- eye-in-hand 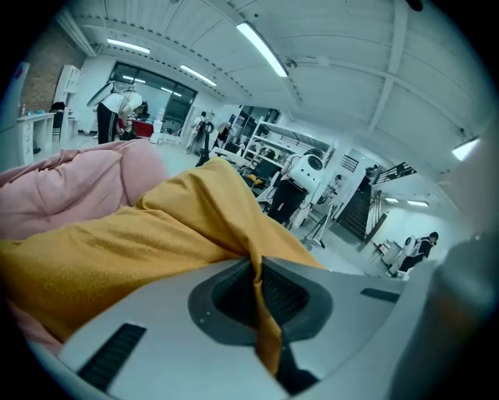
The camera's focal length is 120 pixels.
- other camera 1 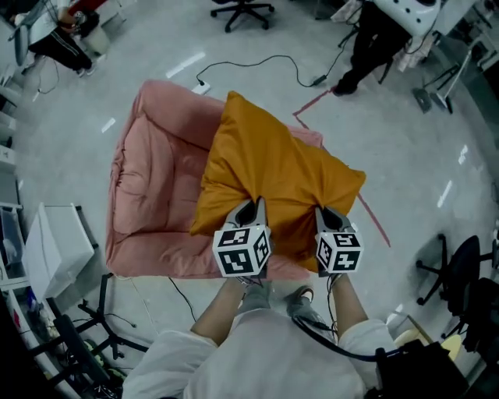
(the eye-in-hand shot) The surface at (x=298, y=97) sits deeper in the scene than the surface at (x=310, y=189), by 1.3m.
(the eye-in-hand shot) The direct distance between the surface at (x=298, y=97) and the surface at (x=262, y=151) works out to 1.7m.
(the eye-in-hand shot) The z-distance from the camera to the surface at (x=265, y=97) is 3.1m.
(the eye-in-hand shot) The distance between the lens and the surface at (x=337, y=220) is 3.7m.
